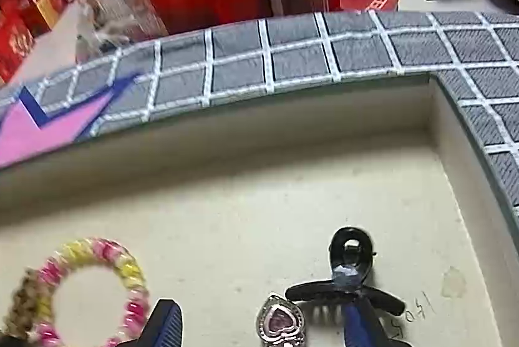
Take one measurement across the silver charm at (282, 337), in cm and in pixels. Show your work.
True size ≈ 1.6 cm
Edges: (263, 343), (304, 332)
Size in the image = √((304 - 263)² + (343 - 332)²) = 42 px
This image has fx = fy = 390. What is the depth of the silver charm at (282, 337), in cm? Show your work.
Distance from the camera = focal length · true size / size in the image = 390 · 1.6 / 42 = 14.9 cm
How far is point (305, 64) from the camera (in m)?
0.243
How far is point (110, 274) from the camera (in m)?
0.174
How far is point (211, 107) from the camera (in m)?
0.177
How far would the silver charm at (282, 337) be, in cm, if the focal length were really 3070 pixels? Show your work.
Distance from the camera = focal length · true size / size in the image = 3070 · 1.6 / 42 = 117.0 cm
